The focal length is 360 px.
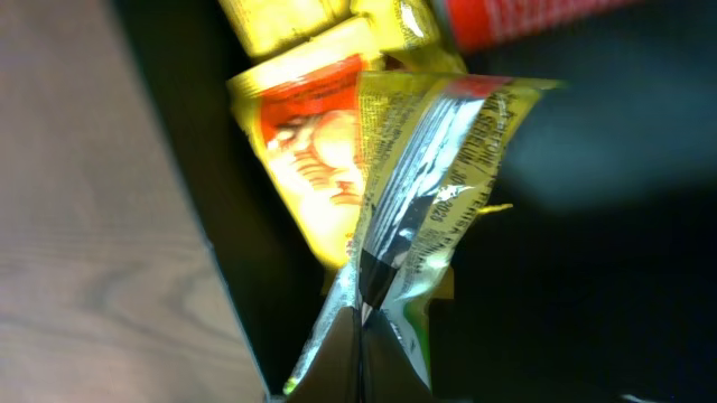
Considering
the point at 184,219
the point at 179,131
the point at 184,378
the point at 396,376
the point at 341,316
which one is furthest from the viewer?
the point at 184,378

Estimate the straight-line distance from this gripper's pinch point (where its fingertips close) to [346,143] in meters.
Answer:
0.06

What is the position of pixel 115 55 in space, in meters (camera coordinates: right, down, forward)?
(-0.139, -0.084, 0.209)

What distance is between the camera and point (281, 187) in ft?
0.48

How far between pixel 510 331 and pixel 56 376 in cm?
43.7

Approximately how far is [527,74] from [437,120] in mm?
80

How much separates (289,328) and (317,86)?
9.7 centimetres

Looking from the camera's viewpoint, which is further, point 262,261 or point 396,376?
point 262,261

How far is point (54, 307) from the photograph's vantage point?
0.32 metres

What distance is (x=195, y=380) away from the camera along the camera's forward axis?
0.28 metres

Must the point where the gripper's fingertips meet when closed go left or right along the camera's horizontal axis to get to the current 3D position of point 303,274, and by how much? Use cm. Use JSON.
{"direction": "left", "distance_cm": 2.4}

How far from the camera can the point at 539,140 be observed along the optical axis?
150 mm

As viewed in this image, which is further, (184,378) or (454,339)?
(184,378)

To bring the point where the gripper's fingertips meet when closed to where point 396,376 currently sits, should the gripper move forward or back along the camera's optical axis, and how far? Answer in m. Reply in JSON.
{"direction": "back", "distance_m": 0.035}

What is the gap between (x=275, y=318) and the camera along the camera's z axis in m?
0.14

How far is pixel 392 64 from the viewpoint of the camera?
0.12 metres

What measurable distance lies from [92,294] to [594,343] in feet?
1.12

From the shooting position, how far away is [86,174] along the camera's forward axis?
0.820 ft

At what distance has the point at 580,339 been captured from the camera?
126 millimetres

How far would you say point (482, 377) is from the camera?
123 mm

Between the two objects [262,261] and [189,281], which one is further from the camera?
[189,281]

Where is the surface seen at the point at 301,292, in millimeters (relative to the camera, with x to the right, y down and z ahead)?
(-24, 42, 164)

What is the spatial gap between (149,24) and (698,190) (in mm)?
203

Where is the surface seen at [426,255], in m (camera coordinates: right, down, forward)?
(0.019, 0.015, 0.097)

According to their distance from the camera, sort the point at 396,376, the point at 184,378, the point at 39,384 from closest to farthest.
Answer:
the point at 396,376
the point at 184,378
the point at 39,384

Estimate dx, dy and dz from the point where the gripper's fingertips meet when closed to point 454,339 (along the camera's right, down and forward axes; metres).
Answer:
(0.039, 0.020, 0.046)

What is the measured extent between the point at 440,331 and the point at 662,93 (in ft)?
0.40
